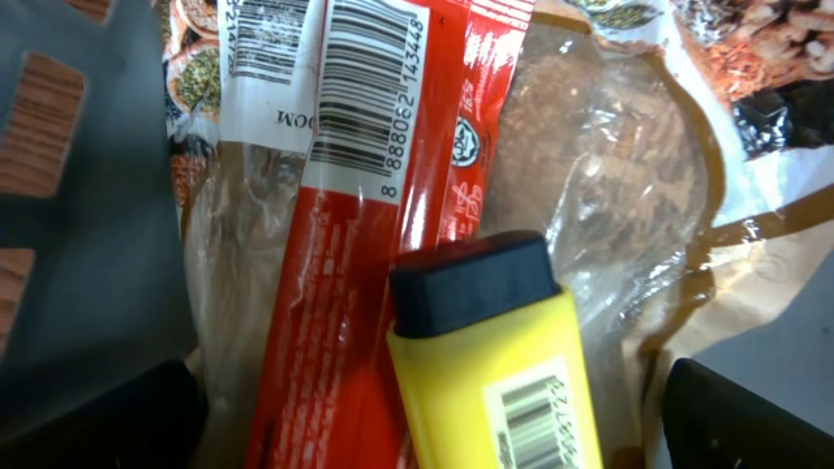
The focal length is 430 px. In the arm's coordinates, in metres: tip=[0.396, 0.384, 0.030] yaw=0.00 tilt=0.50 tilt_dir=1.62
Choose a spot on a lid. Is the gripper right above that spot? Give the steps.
Lid: at (464, 282)
Spot straight below the gripper: (415, 385)
Offset right in the image ≈ 0.007 m
Offset up in the image ≈ 0.026 m
Image right, in the arm's axes = (cos(yaw), sin(yaw)) = (cos(0.00), sin(0.00)) = (1.000, 0.000)
Image up, in the arm's axes = (-sin(yaw), cos(yaw)) = (0.000, 1.000)
Move = offset right × image right + offset up × image up = 0.007 × (1.000, 0.000) + 0.026 × (0.000, 1.000) = (0.007, 0.026) m
Goal = tip + move = (0.396, 0.384) + (0.007, 0.026) = (0.403, 0.410) m
Distance to move = √(0.007² + 0.026²) = 0.027 m
Lined up (within 0.02 m)? 0.027 ≥ 0.02, so no
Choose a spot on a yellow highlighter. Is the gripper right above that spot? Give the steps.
Yellow highlighter: at (485, 344)
Spot straight below the gripper: (415, 385)
Offset right in the image ≈ 0.010 m
Offset up in the image ≈ 0.019 m
Image right, in the arm's axes = (cos(yaw), sin(yaw)) = (cos(0.00), sin(0.00)) = (1.000, 0.000)
Image up, in the arm's axes = (-sin(yaw), cos(yaw)) = (0.000, 1.000)
Move = offset right × image right + offset up × image up = 0.010 × (1.000, 0.000) + 0.019 × (0.000, 1.000) = (0.010, 0.019) m
Goal = tip + move = (0.396, 0.384) + (0.010, 0.019) = (0.406, 0.403) m
Distance to move = √(0.010² + 0.019²) = 0.021 m
Lined up (within 0.02 m)? 0.021 ≥ 0.02, so no
